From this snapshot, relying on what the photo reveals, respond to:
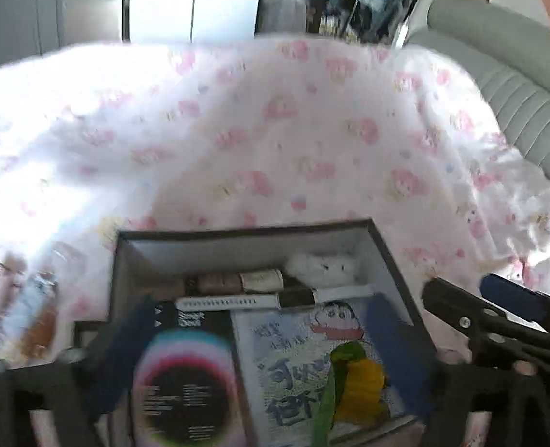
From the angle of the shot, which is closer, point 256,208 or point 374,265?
point 374,265

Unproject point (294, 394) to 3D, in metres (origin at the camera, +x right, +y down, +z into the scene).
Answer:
(0.022, 0.173, 0.265)

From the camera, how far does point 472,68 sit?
2.436 ft

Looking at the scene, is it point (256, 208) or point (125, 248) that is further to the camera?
point (256, 208)

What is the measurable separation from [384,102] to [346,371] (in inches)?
26.94

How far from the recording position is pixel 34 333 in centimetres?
25.3

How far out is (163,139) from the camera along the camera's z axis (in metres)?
0.57

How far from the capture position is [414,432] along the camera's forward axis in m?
0.25

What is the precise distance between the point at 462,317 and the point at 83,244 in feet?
1.41

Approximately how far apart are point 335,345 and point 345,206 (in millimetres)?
270

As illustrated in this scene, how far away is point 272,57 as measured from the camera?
0.73m

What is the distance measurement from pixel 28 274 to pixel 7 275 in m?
0.04

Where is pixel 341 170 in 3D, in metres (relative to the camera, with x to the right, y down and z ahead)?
(0.136, -0.107, 0.588)

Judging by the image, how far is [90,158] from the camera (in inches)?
17.88

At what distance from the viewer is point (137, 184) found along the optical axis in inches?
16.98

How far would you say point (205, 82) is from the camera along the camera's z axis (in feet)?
2.29

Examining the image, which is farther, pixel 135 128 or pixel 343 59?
pixel 343 59

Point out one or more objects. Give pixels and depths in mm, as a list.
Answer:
- pink-patterned quilt (260, 142): 605 mm
- packet (38, 321): 263 mm
- dark open box (246, 232): 316 mm
- cartoon booklet (289, 336): 308 mm
- black Smart Devil carton (188, 389): 244 mm
- white plush (323, 268): 347 mm
